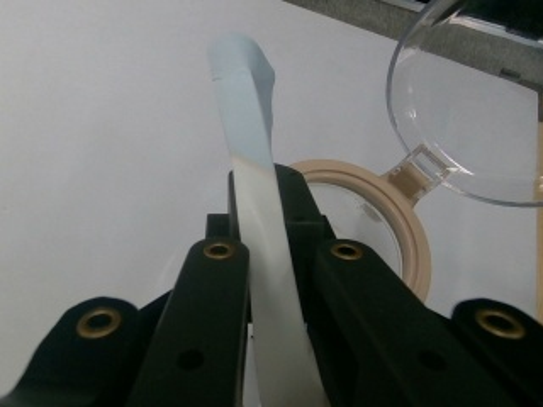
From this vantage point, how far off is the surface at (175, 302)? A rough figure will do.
6 cm, roughly.
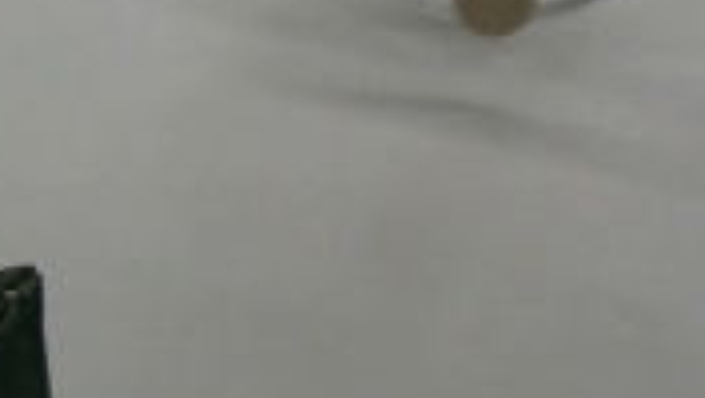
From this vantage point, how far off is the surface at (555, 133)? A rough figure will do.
21 cm, roughly.
